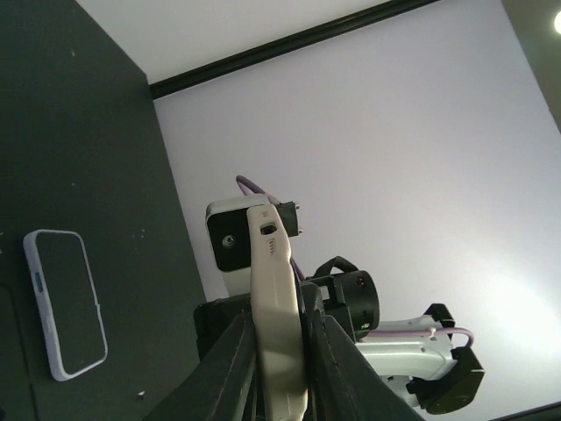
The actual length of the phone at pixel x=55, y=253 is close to fifteen centimetres.
